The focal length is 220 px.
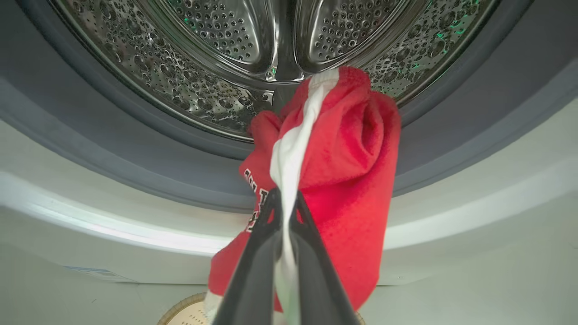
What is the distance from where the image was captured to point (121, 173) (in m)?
0.148

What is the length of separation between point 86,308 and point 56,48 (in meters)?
0.476

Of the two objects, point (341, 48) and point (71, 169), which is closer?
point (71, 169)

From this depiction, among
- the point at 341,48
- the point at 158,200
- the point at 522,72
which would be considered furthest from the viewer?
the point at 341,48

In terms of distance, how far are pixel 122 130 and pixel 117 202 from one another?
0.181 feet

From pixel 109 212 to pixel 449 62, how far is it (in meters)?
0.297

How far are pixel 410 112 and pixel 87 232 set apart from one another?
11.30 inches

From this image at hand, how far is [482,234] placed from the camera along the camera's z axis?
0.557 feet

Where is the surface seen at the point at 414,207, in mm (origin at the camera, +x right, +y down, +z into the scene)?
(99, 27, 171)

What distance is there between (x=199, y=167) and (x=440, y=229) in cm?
20.3

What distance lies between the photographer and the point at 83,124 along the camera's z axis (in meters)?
0.131

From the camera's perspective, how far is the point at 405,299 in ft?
1.659

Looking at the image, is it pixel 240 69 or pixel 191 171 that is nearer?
pixel 191 171

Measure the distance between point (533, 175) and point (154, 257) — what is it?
308 mm

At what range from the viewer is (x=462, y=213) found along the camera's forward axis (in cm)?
16.0

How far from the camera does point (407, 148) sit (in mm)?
175

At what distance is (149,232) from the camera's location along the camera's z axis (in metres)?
0.185

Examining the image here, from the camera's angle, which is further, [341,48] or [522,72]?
[341,48]

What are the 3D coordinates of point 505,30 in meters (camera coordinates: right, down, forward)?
(0.140, -0.093, 0.133)

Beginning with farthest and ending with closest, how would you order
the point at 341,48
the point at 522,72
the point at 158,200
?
the point at 341,48, the point at 158,200, the point at 522,72

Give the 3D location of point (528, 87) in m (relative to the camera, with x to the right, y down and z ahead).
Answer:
(0.130, -0.047, 0.112)

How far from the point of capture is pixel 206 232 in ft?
0.651

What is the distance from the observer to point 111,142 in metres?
0.142
